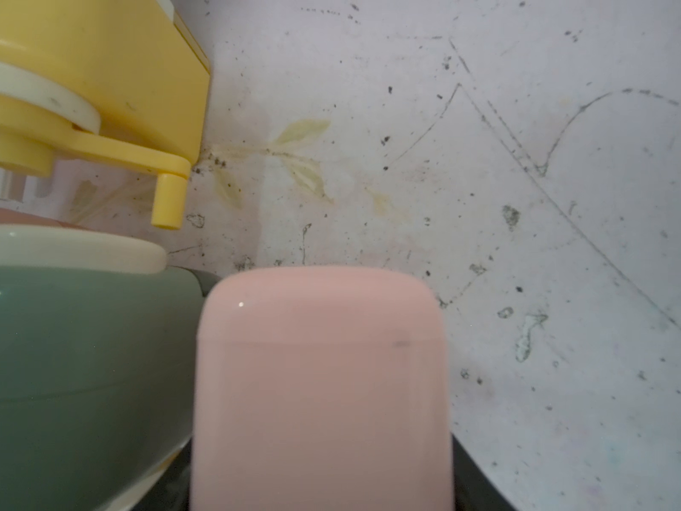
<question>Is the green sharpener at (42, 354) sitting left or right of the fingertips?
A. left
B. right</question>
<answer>A. left</answer>
